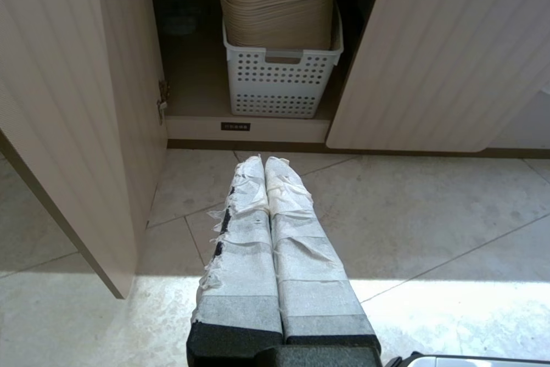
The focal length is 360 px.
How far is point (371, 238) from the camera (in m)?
0.824
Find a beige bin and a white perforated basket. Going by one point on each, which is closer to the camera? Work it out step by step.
Beige bin: at (275, 18), depth ≈ 72.7 cm
White perforated basket: at (275, 89), depth ≈ 85.4 cm
Comparison: 72.7 < 85.4
Closer to the camera: beige bin
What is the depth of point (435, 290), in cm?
75.5
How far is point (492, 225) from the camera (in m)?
0.849
